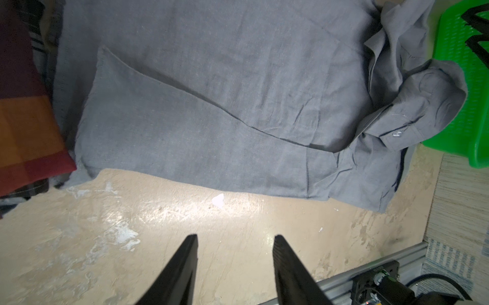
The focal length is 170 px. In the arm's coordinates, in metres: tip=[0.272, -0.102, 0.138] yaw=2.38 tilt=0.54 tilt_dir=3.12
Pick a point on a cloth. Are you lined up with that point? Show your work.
Cloth: at (296, 111)
Where the gripper would land: (191, 182)
Error right in the picture ≈ 0.153 m
Error up in the picture ≈ 0.083 m
Picture right, in the arm's axes = (cos(yaw), sin(yaw)) = (cos(2.38), sin(2.38)) = (-0.724, 0.690)
Picture up, in the arm's axes = (-sin(yaw), cos(yaw)) = (-0.690, -0.724)
Move = error right × picture right + error up × picture up = 0.153 × (-0.724, 0.690) + 0.083 × (-0.690, -0.724) = (-0.168, 0.045) m
Goal = tip + move = (0.272, -0.102) + (-0.168, 0.045) = (0.104, -0.057) m
Distance to move = √((-0.168)² + 0.045²) = 0.174 m
Lined up (within 0.02 m)? 0.174 ≥ 0.02, so no
